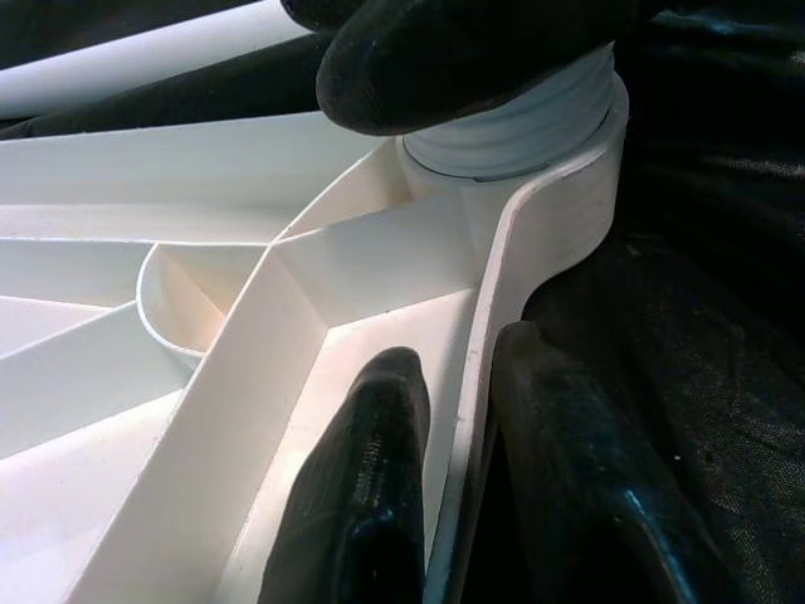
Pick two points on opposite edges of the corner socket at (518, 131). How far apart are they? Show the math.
Actual size ~ 4.7 cm
Edge pixels: (431, 171), (616, 88)
Size in pixels = sqrt((616 - 431)**2 + (171 - 88)**2) = 203 px
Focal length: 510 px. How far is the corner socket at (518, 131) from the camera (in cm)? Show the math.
Distance from the camera = focal length * actual size / size in pixels = 510 * 4.7 / 203 = 11.8 cm
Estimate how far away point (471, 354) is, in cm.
8.8
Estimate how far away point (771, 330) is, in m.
0.113
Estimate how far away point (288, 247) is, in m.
0.145
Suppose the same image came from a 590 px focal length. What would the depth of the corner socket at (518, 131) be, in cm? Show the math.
Distance from the camera = focal length * actual size / size in pixels = 590 * 4.7 / 203 = 13.7 cm
